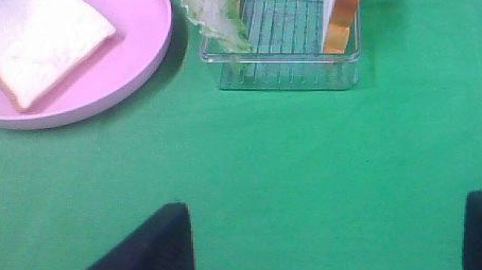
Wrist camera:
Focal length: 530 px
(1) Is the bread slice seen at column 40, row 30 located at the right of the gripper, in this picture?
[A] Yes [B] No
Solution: B
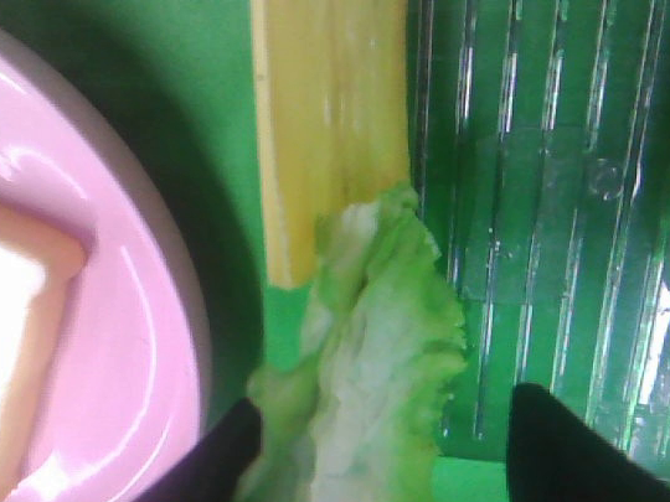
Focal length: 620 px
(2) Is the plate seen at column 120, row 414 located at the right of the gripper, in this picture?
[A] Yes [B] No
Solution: B
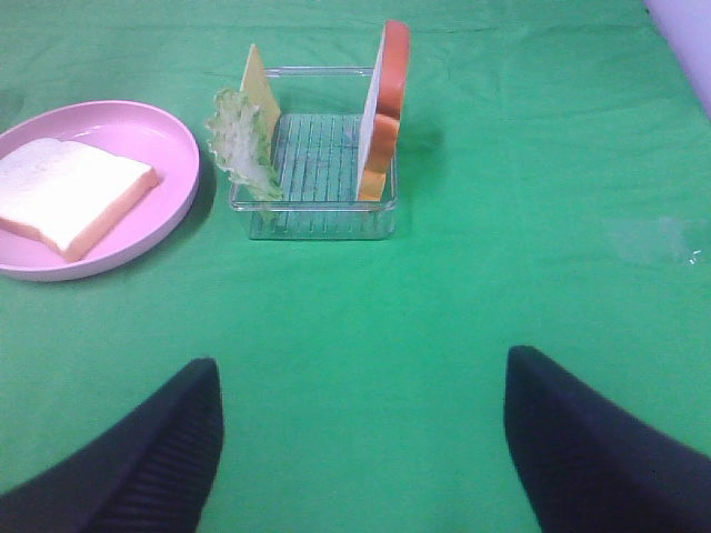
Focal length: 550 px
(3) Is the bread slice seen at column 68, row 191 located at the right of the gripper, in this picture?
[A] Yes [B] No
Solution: B
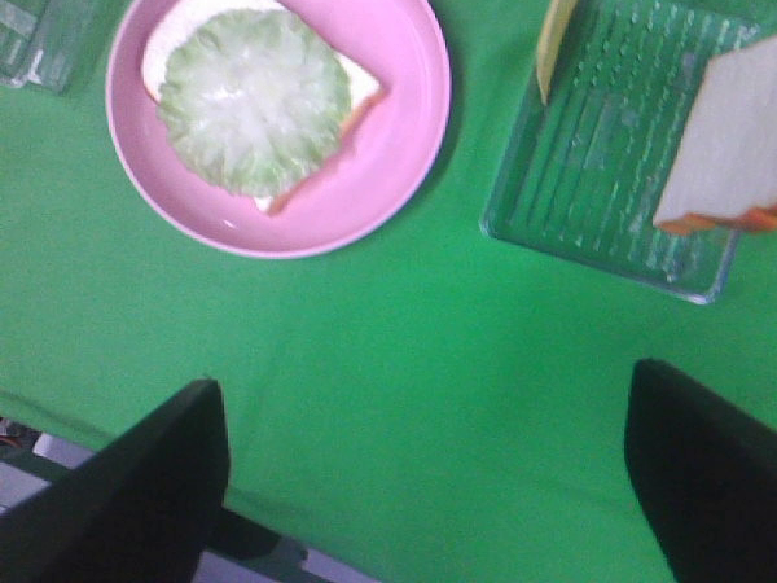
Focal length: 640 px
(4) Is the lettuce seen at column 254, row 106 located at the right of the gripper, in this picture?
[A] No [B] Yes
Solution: A
